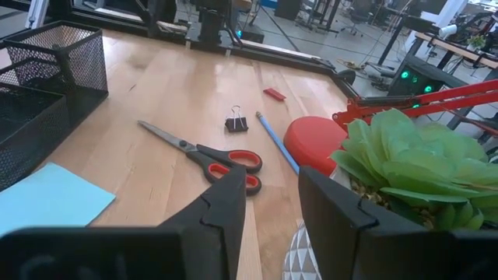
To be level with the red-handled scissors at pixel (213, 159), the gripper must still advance 187 millimeters.
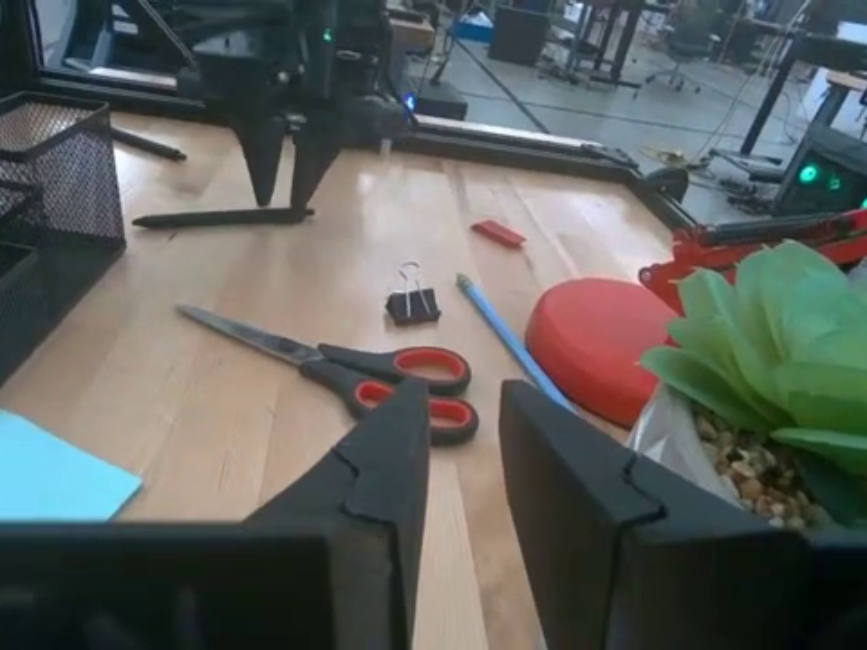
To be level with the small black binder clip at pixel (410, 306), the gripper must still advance 277 millimeters.
